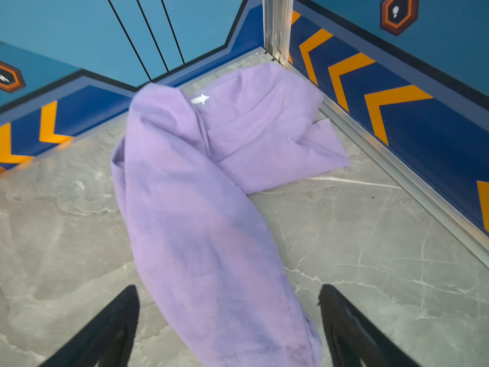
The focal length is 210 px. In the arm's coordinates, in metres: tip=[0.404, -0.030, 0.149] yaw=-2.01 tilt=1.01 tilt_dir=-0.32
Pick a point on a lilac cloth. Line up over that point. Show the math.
Lilac cloth: at (196, 222)
Going straight down, the gripper lands at: (250, 302)
Offset right in the picture ≈ -0.054 m
Offset up in the picture ≈ 0.073 m
Picture right, in the arm's axes = (cos(yaw), sin(yaw)) = (cos(-2.01), sin(-2.01)) = (-0.425, -0.905)
Picture up, in the arm's axes = (-sin(yaw), cos(yaw)) = (0.905, -0.425)
Move = offset right · picture right + offset up · picture up = -0.054 · (-0.425, -0.905) + 0.073 · (0.905, -0.425) = (0.089, 0.018) m
Goal = tip + move = (0.404, -0.030) + (0.089, 0.018) = (0.493, -0.012) m
Distance to move = √(0.089² + 0.018²) = 0.091 m
Lined up before moving (within 0.02 m)? 0.091 ≥ 0.02, so no
